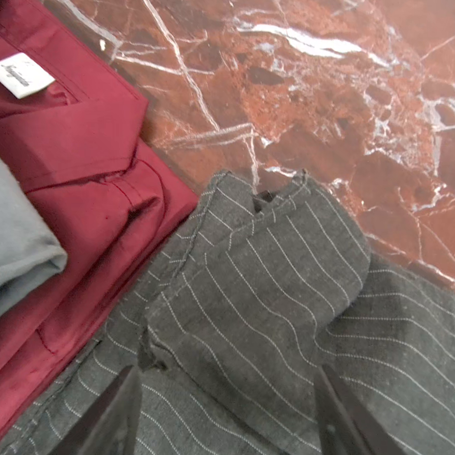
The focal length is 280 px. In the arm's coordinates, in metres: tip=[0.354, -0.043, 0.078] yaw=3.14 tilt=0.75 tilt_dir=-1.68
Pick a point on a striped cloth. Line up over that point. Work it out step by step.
Striped cloth: pixel (266, 295)
Going straight down, the gripper lands at: (213, 354)
Error right in the picture ≈ 0.025 m
Error up in the picture ≈ 0.029 m
Picture right, in the arm's axes = (cos(yaw), sin(yaw)) = (cos(3.14), sin(3.14)) = (-1.000, 0.002)
Picture up, in the arm's axes = (-sin(yaw), cos(yaw)) = (-0.002, -1.000)
Move = error right × picture right + error up × picture up = 0.025 × (-1.000, 0.002) + 0.029 × (-0.002, -1.000) = (-0.025, -0.029) m
Target = tip + move = (0.354, -0.043) + (-0.025, -0.029) = (0.329, -0.072) m
Length of the move = √((-0.025)² + (-0.029)²) = 0.038 m
Lined up already (within 0.02 m)? 0.038 ≥ 0.02, so no
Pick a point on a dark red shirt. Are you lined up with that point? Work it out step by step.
Dark red shirt: pixel (110, 199)
Going straight down, the gripper lands at: (213, 354)
Error right in the picture ≈ -0.056 m
Error up in the picture ≈ 0.076 m
Picture right, in the arm's axes = (cos(yaw), sin(yaw)) = (cos(3.14), sin(3.14)) = (-1.000, 0.002)
Picture up, in the arm's axes = (-sin(yaw), cos(yaw)) = (-0.002, -1.000)
Move = error right × picture right + error up × picture up = -0.056 × (-1.000, 0.002) + 0.076 × (-0.002, -1.000) = (0.056, -0.076) m
Target = tip + move = (0.354, -0.043) + (0.056, -0.076) = (0.410, -0.119) m
Length of the move = √(0.056² + (-0.076)²) = 0.094 m
Lined up (within 0.02 m)? 0.094 ≥ 0.02, so no
